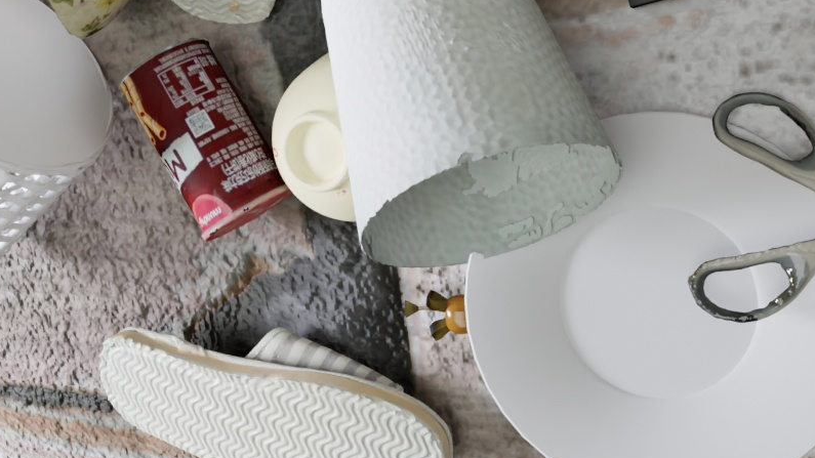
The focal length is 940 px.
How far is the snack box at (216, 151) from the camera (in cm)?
63.6
